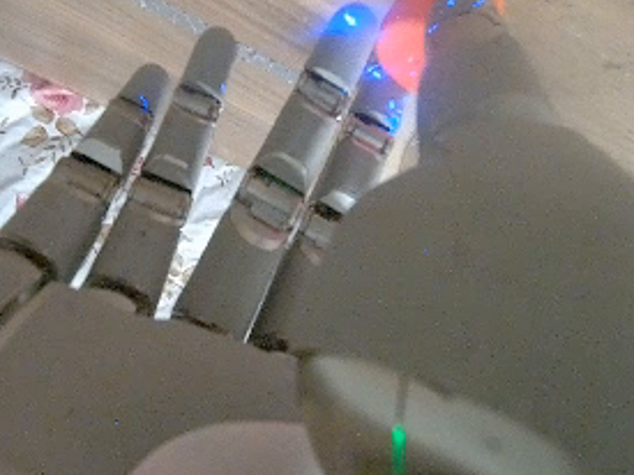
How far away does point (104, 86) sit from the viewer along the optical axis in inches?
17.09

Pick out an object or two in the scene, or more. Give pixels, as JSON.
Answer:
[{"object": "cap", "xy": [418, 10]}]

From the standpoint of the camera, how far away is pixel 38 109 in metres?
0.46

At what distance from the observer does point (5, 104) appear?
1.472 feet

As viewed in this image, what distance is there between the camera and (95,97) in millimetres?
467

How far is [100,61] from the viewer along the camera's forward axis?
14.88 inches

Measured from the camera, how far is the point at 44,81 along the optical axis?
1.515ft

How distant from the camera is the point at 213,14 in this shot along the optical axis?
27.1cm
